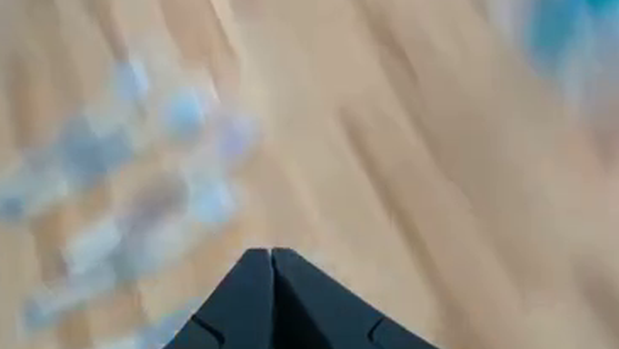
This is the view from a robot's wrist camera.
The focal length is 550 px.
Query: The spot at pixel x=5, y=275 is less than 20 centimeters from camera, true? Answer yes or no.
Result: No
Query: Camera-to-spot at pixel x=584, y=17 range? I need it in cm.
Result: 37.9 centimeters
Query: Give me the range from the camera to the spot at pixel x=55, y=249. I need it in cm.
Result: 39.6 centimeters
